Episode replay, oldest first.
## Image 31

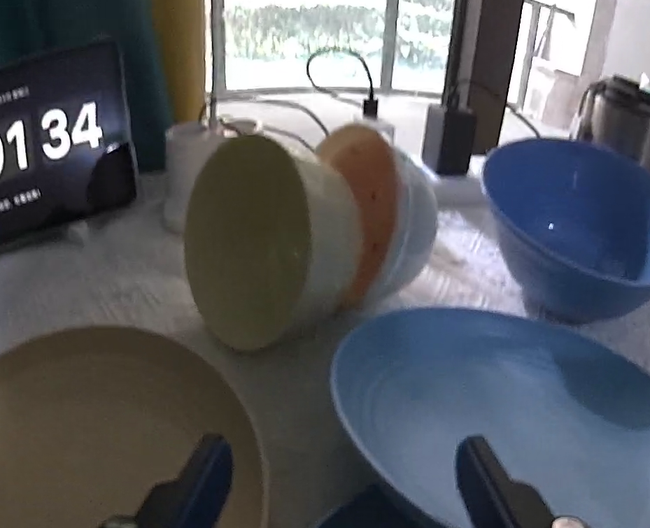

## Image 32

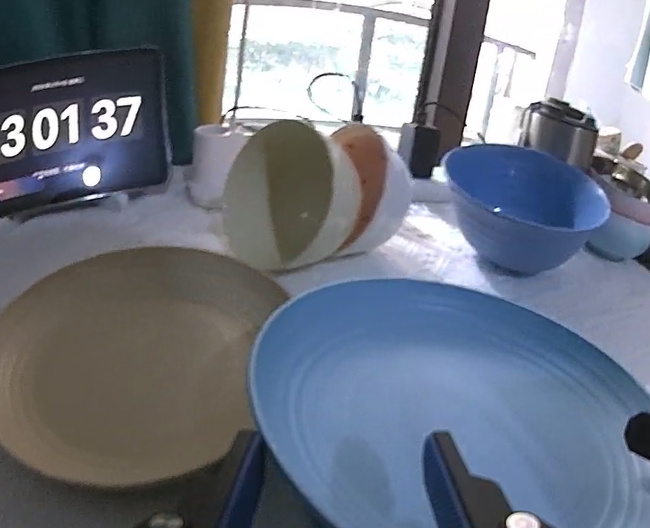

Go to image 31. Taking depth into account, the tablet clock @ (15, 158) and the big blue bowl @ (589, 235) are 49.6 centimetres apart.
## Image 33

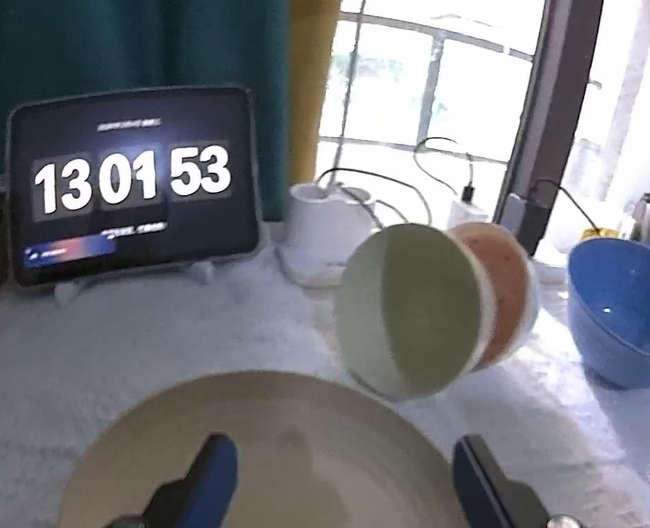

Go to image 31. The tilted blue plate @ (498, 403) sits 19.8 centimetres from the camera.
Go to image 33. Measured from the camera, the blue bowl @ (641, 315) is 35.1 centimetres away.
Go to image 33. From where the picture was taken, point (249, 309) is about 35.4 centimetres away.
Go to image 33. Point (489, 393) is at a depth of 29.8 centimetres.
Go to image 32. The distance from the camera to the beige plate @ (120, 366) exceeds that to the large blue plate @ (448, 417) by 4.4 centimetres.
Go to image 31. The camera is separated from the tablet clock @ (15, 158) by 30.4 centimetres.
